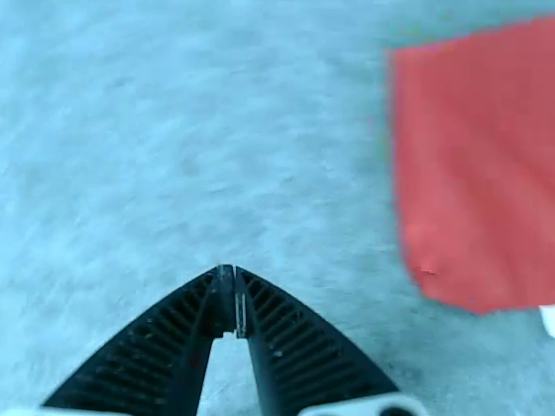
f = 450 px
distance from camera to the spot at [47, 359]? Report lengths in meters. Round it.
about 0.27 meters

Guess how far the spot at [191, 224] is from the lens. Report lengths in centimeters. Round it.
about 26 centimeters

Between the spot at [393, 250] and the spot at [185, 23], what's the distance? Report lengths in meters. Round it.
about 0.18 meters

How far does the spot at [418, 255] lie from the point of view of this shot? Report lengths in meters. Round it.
about 0.27 meters

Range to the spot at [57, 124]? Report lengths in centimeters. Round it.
about 24 centimeters

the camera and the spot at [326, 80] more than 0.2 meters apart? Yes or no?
yes

